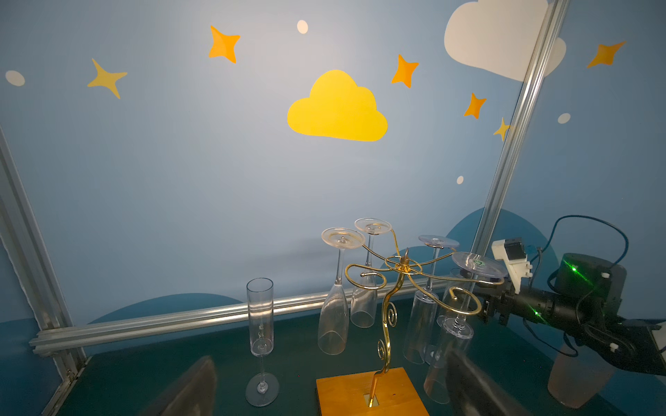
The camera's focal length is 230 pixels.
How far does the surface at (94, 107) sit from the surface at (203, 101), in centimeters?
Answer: 16.4 centimeters.
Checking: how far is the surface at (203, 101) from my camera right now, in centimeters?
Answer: 43.5 centimeters.
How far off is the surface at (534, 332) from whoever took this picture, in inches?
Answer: 26.8 inches.
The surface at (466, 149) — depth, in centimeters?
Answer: 68.1 centimeters.
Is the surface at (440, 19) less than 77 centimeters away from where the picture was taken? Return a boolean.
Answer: True
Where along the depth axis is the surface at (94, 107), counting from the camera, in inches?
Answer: 15.2 inches.
